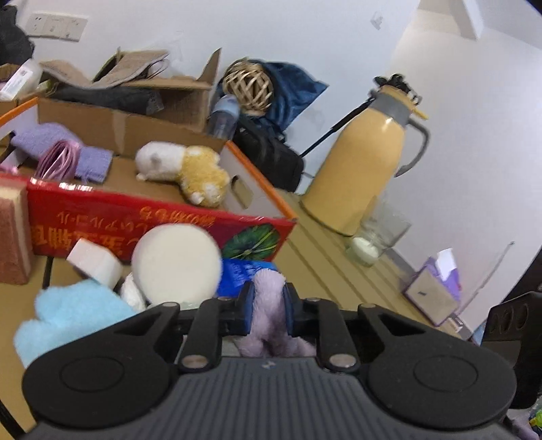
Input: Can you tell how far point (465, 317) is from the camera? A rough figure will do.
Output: about 5 ft
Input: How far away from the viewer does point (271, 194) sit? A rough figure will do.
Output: about 1 ft
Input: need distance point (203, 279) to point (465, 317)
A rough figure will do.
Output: about 7 ft
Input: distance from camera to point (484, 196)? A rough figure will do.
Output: about 5 ft
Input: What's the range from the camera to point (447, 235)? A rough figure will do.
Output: about 6 ft
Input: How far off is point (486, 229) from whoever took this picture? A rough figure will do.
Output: about 5 ft
